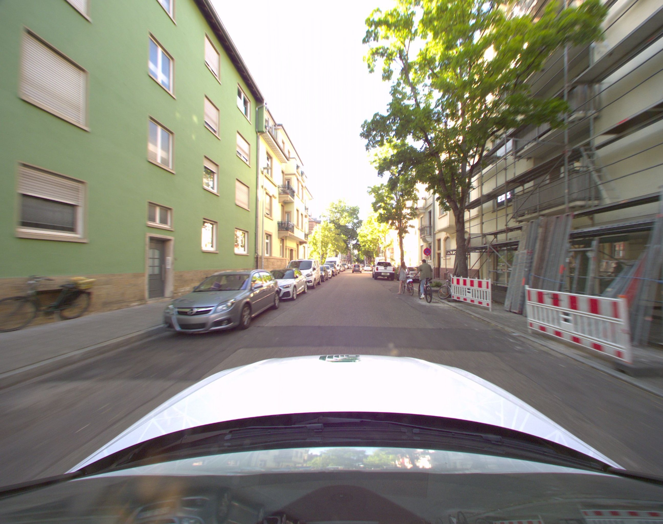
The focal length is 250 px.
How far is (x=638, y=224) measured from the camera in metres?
5.55

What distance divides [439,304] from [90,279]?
11315 millimetres

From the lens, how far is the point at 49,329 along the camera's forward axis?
541 centimetres

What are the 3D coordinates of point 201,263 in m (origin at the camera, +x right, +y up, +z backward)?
(-6.35, -0.13, -11.69)

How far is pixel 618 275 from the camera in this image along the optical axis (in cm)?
541

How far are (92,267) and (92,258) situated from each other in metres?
0.25

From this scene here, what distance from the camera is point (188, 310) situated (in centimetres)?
542

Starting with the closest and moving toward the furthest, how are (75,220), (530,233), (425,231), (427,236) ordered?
1. (75,220)
2. (530,233)
3. (427,236)
4. (425,231)

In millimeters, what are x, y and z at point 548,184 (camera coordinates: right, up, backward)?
(7700, 2717, -9000)

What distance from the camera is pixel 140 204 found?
329 inches

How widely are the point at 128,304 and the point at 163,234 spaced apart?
108 inches

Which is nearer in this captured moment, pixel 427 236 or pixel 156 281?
pixel 156 281

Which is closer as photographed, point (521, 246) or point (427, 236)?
point (521, 246)

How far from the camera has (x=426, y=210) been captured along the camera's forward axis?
27335mm

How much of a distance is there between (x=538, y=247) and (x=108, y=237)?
42.2ft

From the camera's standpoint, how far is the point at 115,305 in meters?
7.47

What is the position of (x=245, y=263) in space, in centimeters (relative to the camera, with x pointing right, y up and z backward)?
(-595, -21, -1632)

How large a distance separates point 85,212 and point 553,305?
37.9ft

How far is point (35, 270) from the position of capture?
5.64 metres

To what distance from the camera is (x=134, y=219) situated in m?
8.12

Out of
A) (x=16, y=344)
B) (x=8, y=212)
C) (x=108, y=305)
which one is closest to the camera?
(x=16, y=344)

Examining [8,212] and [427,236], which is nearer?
[8,212]

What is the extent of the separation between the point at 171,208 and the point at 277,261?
1310cm
